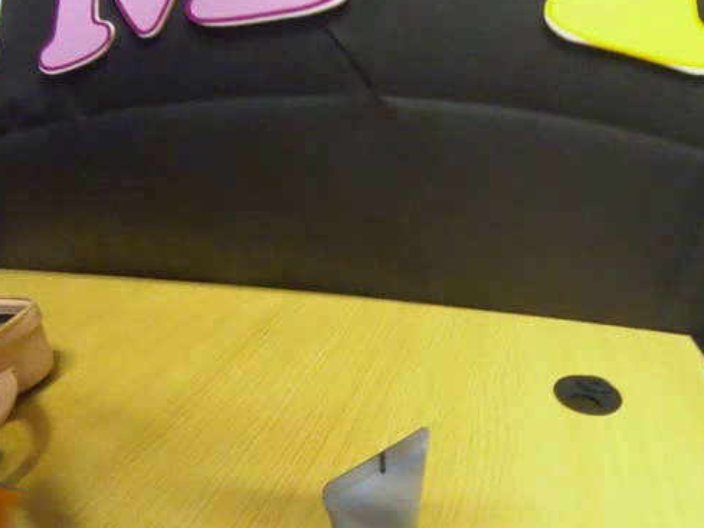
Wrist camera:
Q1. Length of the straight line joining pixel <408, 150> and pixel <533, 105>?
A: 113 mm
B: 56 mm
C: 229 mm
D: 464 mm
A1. A

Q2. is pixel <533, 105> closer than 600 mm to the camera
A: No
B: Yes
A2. B

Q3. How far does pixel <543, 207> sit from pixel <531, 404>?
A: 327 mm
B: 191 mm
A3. B

